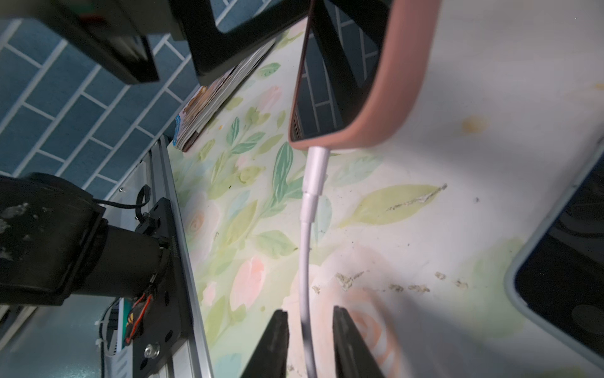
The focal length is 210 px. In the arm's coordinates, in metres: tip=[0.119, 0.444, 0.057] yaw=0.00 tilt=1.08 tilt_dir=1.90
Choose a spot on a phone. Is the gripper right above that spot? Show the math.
Phone: pixel (554, 276)
Spot straight below the gripper: (345, 321)
Offset right in the image ≈ 0.097 m
Offset up in the image ≈ 0.015 m
Image right, in the arm's axes = (cos(yaw), sin(yaw)) = (cos(0.00), sin(0.00)) = (1.000, 0.000)
Image up, in the arm's axes = (-sin(yaw), cos(yaw)) = (0.000, 1.000)
Move = offset right × image right + offset up × image up = 0.097 × (1.000, 0.000) + 0.015 × (0.000, 1.000) = (0.097, 0.015) m
New position = tip + move = (0.119, 0.444) + (0.097, 0.015) = (0.216, 0.459) m
Distance to move = √(0.097² + 0.015²) = 0.098 m
Lined up (within 0.02 m)? 0.098 ≥ 0.02, so no
